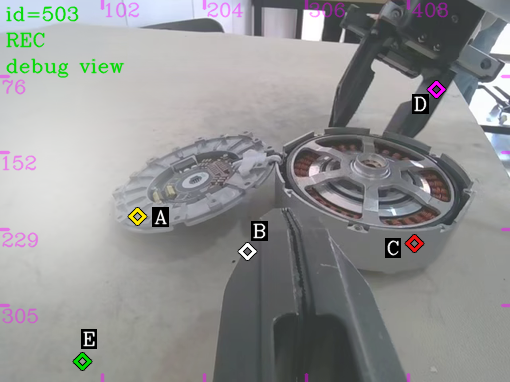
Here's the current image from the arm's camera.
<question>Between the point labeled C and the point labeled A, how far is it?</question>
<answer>Estimated: 11.1 cm.</answer>
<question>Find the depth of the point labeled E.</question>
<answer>About 9.6 cm from the camera.</answer>
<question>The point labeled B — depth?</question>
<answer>Roughly 7.6 cm.</answer>
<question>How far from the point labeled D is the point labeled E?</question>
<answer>I'd say 21.4 cm.</answer>
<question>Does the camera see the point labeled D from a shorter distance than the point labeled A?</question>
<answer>No</answer>
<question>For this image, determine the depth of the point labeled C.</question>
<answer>About 11.6 cm.</answer>
